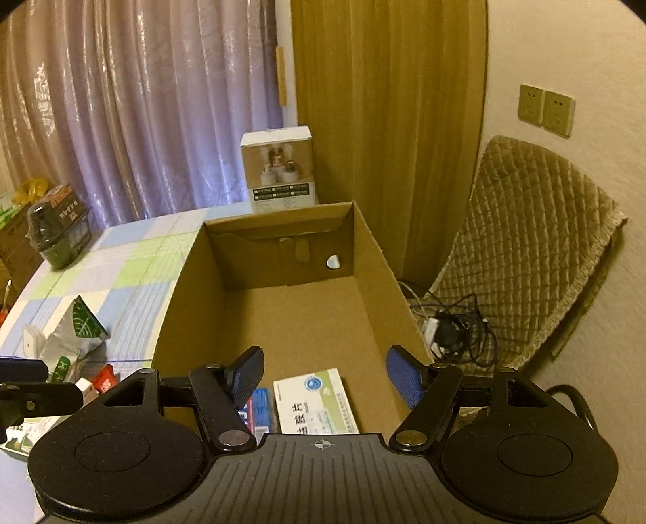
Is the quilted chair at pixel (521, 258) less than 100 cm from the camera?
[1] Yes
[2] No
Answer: [1]
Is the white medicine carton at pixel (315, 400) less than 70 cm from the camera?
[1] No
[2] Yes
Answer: [2]
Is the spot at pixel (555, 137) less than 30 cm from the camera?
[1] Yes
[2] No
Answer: [2]
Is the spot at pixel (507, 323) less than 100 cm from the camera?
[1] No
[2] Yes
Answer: [2]
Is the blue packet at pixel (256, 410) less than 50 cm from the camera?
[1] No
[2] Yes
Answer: [2]
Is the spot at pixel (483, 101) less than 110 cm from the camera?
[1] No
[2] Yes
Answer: [2]
